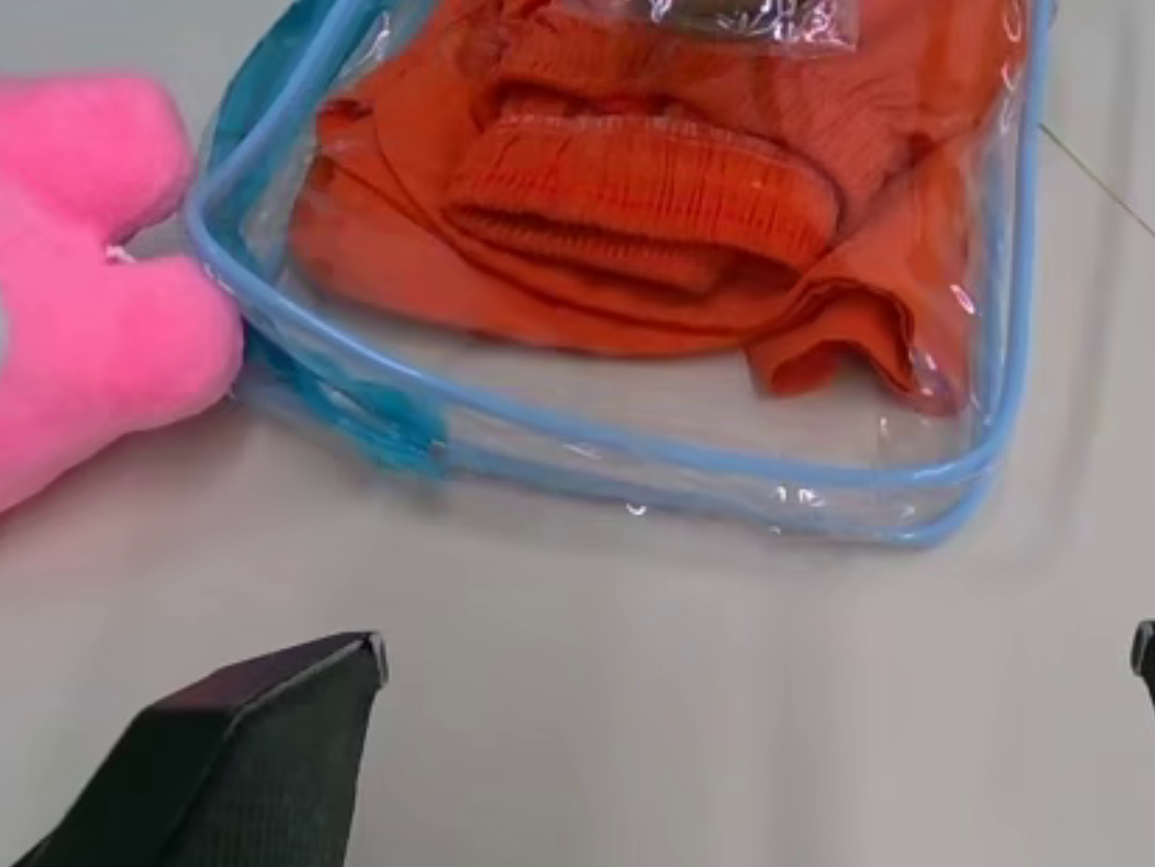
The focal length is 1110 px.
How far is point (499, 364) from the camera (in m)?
0.270
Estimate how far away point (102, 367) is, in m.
0.208
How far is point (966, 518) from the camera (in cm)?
26.2
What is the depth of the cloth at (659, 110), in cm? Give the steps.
True size ≈ 15.4 cm
Edges: (385, 66), (973, 162)
Apparent size = sqrt((973 - 385)^2 + (162 - 66)^2) = 596 px
Distance = focal length * true size / apparent size = 1110 * 15.4 / 596 = 28.7 cm
